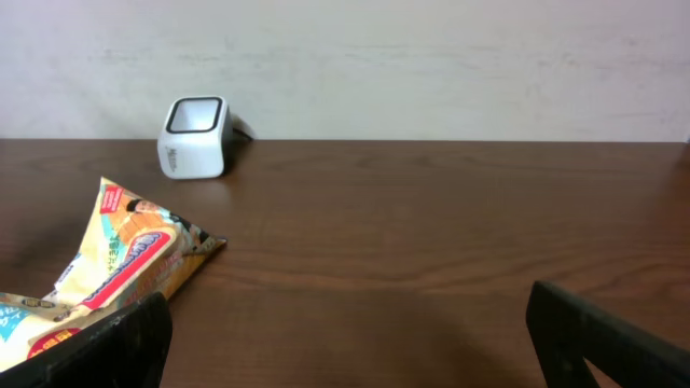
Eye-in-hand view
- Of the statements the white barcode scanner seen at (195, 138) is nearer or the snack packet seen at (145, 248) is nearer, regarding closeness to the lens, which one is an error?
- the white barcode scanner is nearer
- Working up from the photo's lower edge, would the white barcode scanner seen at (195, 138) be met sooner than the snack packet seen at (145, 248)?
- no
